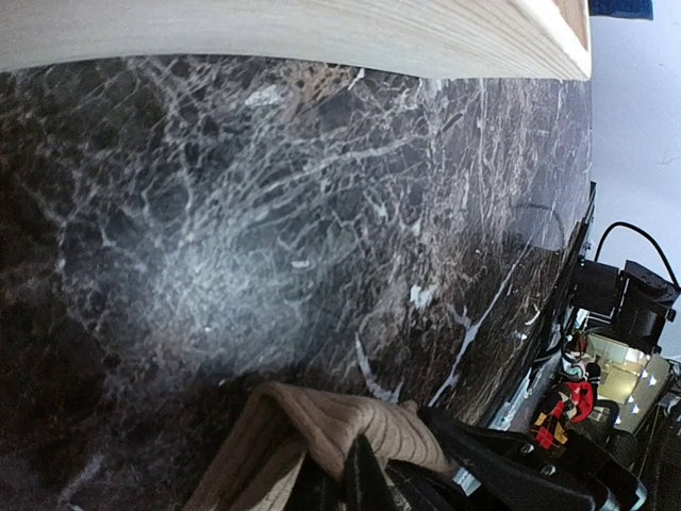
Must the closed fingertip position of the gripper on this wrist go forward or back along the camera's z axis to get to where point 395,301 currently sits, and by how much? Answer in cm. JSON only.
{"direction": "forward", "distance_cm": 3.4}

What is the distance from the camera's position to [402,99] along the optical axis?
0.103m

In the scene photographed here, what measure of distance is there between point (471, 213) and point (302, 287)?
0.095 m

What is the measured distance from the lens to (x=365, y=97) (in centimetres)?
9.2

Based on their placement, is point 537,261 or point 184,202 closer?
point 184,202

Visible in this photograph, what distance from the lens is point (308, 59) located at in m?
0.074

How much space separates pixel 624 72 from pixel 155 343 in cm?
60.9

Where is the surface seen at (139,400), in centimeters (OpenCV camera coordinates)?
(-4.1, 3.1, 6.7)

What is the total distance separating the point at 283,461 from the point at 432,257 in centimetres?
8.9

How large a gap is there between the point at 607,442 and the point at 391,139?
185.2cm

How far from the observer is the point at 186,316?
7.2cm

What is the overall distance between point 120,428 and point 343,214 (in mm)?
76

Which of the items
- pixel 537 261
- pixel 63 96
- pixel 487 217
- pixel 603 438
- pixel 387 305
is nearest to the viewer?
pixel 63 96

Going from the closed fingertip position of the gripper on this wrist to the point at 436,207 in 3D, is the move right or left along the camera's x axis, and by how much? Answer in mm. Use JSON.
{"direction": "right", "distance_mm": 36}

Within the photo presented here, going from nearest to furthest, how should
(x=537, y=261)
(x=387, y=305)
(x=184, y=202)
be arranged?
1. (x=184, y=202)
2. (x=387, y=305)
3. (x=537, y=261)

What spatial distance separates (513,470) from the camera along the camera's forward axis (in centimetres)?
10.3

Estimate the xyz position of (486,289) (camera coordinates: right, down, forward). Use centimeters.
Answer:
(8.5, 1.7, 18.7)

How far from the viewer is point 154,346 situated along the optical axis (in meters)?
0.067

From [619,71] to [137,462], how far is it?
630 mm

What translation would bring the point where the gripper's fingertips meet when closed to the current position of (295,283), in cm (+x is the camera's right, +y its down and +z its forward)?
(-1.1, -4.5, 0.0)

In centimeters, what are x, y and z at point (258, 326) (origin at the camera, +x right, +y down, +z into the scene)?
(-1.8, 1.7, 8.5)

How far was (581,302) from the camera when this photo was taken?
380 millimetres

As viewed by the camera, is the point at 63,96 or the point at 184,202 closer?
the point at 63,96

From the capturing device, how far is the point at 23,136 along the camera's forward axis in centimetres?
4.2

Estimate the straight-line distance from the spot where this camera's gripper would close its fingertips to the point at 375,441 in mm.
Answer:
14

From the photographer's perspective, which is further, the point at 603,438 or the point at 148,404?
the point at 603,438

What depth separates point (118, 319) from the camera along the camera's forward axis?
2.40 inches
